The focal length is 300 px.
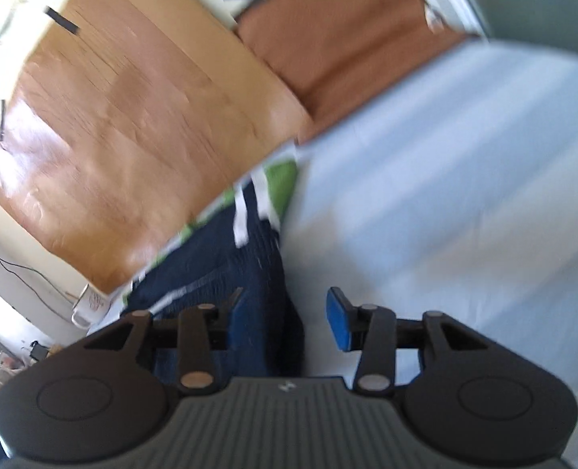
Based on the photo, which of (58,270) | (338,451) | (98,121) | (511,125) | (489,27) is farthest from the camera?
(58,270)

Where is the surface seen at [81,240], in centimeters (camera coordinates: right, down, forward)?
(-53.2, 1.7, 63.1)

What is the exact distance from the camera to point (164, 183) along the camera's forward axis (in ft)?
1.950

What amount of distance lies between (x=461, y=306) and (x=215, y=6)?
2.038ft

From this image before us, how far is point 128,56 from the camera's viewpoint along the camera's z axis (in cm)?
44.2

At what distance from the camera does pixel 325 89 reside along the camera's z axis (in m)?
0.561

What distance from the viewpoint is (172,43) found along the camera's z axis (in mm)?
449

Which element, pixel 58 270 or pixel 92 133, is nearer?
pixel 92 133

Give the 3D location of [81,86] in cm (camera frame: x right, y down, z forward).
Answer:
(-42.6, -30.1, 44.7)

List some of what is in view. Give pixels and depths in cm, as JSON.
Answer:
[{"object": "board", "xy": [124, 135], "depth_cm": 52.1}, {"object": "brown cushion", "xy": [344, 47], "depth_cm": 51.1}]

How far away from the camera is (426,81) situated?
0.411 m

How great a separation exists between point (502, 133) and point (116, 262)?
2.716 feet

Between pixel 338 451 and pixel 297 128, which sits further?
pixel 297 128

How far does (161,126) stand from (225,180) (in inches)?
6.95

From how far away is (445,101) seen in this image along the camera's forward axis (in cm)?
35.3

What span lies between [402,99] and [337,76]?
18.0 cm

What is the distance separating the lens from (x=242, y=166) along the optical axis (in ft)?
1.983

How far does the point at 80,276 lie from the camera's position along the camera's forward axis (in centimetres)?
71.3
